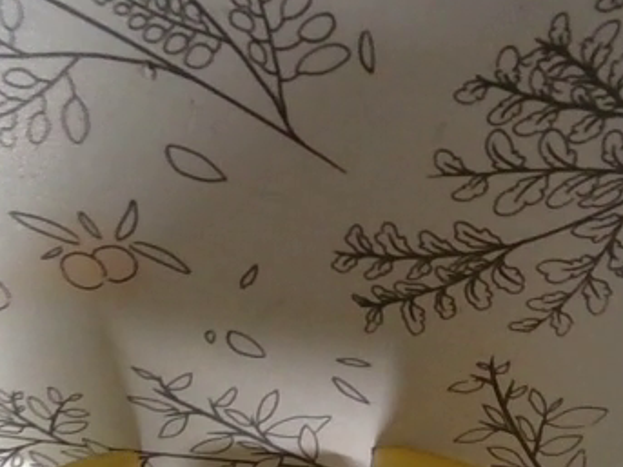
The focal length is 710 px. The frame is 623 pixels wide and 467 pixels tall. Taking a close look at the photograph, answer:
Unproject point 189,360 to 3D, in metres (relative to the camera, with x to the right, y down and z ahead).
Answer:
(-0.015, 0.015, 0.084)

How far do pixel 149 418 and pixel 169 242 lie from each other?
2.7cm

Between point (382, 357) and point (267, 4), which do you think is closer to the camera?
point (267, 4)

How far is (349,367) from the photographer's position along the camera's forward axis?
8.5cm

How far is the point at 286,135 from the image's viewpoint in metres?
0.069

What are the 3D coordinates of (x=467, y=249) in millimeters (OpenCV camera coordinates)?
(16, 2, 76)

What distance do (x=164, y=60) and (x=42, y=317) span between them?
35 millimetres

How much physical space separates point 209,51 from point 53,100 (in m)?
0.016

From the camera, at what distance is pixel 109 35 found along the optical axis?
0.064 m

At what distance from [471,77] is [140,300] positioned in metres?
0.043

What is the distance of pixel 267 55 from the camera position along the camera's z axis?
65mm

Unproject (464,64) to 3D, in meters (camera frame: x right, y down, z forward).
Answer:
(0.014, -0.015, 0.065)

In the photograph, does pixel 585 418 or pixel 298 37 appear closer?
pixel 298 37

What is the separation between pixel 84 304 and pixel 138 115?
0.082 feet

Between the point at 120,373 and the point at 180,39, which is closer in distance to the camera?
the point at 180,39

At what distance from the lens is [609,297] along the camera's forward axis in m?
0.079

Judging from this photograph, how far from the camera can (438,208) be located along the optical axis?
7.3 centimetres

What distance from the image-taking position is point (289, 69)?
6.6 cm

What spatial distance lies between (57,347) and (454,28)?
57mm

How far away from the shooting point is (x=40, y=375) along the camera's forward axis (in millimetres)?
86

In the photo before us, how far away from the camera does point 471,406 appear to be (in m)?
0.087
